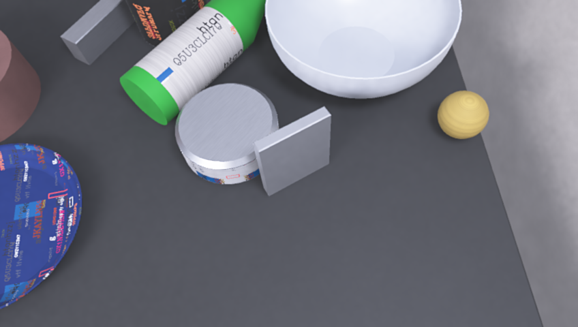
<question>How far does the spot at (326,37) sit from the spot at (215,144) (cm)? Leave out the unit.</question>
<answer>17.4</answer>
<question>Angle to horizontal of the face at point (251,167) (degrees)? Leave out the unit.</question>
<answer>90</answer>
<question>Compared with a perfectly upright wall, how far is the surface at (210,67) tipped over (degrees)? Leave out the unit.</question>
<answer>14</answer>
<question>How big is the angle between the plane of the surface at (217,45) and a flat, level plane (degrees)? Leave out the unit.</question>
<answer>54</answer>
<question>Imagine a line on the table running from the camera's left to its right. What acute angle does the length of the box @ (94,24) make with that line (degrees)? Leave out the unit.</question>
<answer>59</answer>
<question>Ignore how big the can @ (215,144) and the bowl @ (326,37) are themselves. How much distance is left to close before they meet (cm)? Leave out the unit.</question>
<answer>3.0</answer>
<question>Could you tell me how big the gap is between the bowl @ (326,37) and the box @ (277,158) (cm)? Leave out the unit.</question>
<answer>3.6</answer>
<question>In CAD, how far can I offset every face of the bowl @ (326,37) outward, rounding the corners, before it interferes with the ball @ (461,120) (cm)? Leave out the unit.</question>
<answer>2.4</answer>
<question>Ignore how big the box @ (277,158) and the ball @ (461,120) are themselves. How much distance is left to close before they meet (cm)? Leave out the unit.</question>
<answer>9.7</answer>
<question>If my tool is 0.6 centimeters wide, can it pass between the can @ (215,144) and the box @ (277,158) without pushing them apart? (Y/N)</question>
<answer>Y</answer>
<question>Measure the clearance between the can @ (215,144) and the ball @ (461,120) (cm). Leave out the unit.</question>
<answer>13.4</answer>
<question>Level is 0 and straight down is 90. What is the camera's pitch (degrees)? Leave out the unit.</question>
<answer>61</answer>
